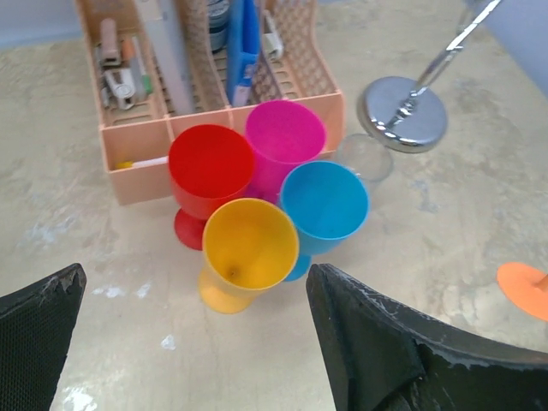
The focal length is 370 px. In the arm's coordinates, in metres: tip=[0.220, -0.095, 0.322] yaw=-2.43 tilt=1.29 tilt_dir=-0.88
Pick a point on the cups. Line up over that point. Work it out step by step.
Cups: at (248, 248)
Going straight down, the gripper lands at: (191, 349)
Gap right in the picture: about 0.056 m
Gap up in the picture: about 0.094 m
Picture right, in the arm's axes = (cos(yaw), sin(yaw)) = (cos(-2.43), sin(-2.43)) = (-0.757, -0.653)
Picture up, in the arm's axes = (-sin(yaw), cos(yaw)) = (0.653, -0.757)
Move = gap right * picture right + gap up * picture up = 0.056 * (-0.757, -0.653) + 0.094 * (0.653, -0.757) = (0.019, -0.108) m
Goal = tip + move = (0.220, -0.095) + (0.019, -0.108) = (0.239, -0.203) m
Distance to move = sqrt(0.019^2 + (-0.108)^2) = 0.110 m
Lined up before the move (within 0.02 m)? 0.110 >= 0.02, so no
